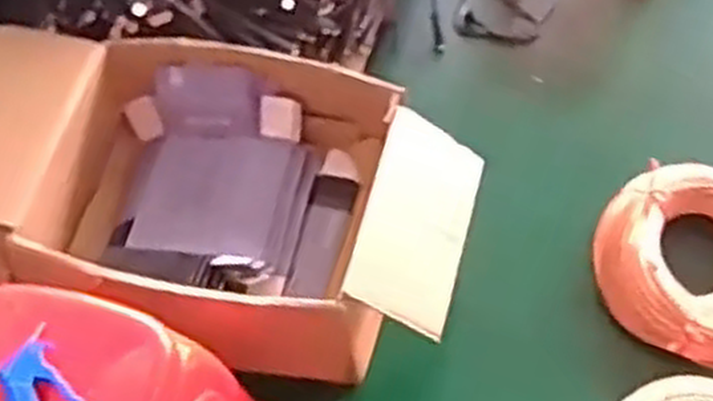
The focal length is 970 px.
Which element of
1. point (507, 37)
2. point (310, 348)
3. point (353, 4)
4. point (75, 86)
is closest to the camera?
point (310, 348)

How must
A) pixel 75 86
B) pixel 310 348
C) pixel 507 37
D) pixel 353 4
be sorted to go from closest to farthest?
pixel 310 348, pixel 75 86, pixel 353 4, pixel 507 37

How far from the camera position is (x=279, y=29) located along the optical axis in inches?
67.40

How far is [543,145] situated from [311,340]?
70.9cm

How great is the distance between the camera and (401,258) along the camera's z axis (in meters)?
1.43

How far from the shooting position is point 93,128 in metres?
1.66

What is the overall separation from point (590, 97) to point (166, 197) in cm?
86.4

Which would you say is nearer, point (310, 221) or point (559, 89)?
point (310, 221)

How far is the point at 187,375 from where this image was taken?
47.03 inches

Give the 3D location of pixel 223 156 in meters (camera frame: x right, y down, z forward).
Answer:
(-0.215, -0.073, 1.634)

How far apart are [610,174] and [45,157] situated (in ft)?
3.23

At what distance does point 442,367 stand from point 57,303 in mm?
689

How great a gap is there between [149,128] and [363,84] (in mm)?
375

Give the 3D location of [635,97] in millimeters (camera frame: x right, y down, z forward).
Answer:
(565, -209, 1920)

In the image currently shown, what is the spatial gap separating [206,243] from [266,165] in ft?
0.53

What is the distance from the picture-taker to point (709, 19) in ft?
6.66

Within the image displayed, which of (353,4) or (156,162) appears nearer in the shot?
(156,162)

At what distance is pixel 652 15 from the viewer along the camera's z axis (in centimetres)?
205.8

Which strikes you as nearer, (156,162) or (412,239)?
(412,239)

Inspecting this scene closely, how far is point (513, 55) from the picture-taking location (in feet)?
6.55

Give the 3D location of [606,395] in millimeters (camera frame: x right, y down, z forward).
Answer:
(419, 327, 1595)

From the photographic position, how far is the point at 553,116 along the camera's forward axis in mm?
1907

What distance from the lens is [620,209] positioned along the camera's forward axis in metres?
1.72
